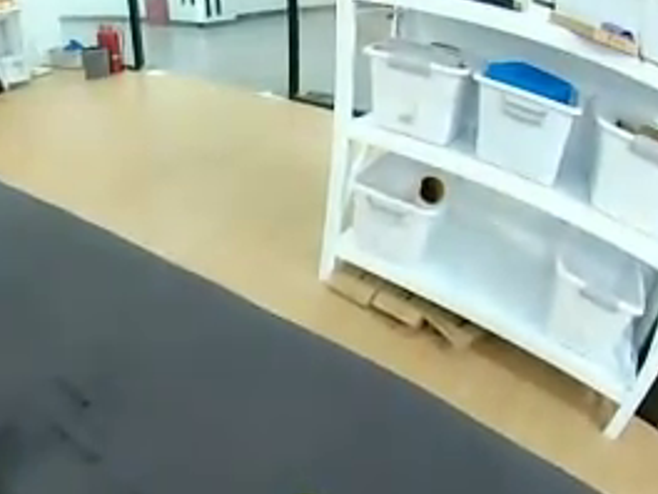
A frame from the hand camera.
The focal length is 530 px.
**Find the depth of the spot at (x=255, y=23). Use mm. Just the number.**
3395

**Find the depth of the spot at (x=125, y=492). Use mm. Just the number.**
298

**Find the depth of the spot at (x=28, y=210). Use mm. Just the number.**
587

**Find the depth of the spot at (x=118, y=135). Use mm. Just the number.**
2755

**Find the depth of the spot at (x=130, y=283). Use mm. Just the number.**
489

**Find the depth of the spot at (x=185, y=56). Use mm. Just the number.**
3764

